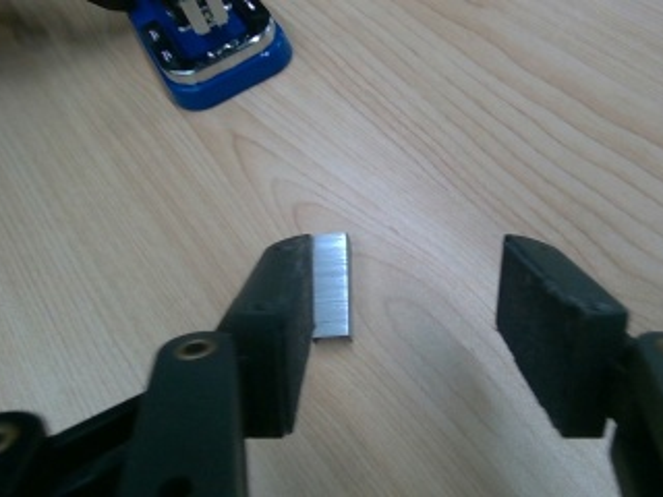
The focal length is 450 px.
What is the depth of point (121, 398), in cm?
14.3
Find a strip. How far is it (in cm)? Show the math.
Position in the image: (330, 282)
Edges: (332, 232), (332, 336)
Size in the image = 336 - 232 = 104 px
Actual size ~ 3.5 cm
Distance = focal length * actual size / size in the image = 450 * 3.5 / 104 = 15.1 cm
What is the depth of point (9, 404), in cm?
14.6
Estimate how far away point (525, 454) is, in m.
0.124
